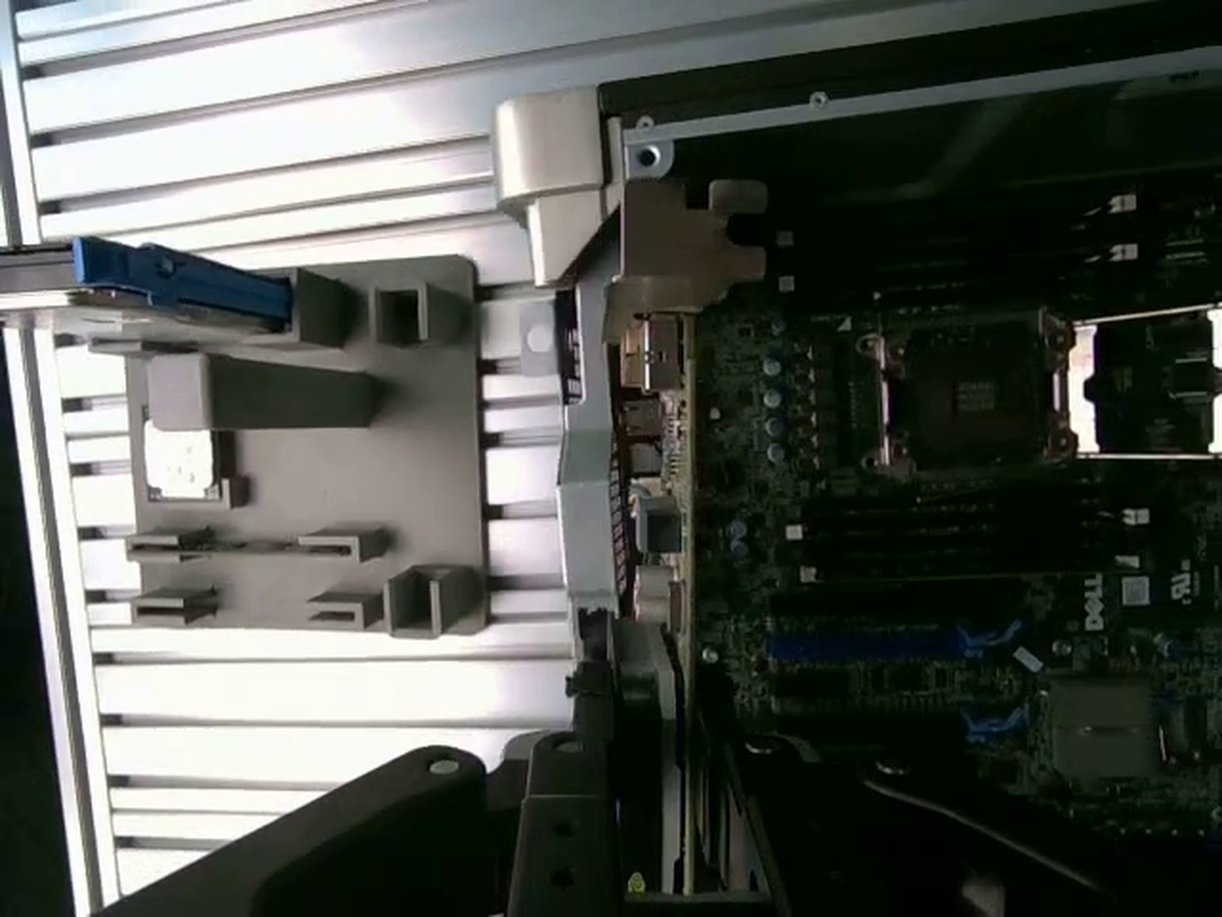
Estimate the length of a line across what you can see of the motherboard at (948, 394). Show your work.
Real size ≈ 26.3 cm
Endpoints: (948, 199), (948, 753)
Size in pixels = 753 - 199 = 554 px
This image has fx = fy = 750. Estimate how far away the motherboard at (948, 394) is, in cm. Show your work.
Distance = focal length · real size / size in pixels = 750 · 26.3 / 554 = 35.6 cm
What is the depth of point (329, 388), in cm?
37.5
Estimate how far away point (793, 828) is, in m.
0.086
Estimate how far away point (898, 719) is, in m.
0.367
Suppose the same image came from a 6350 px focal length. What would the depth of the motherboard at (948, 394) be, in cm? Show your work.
Distance = focal length · real size / size in pixels = 6350 · 26.3 / 554 = 301.5 cm
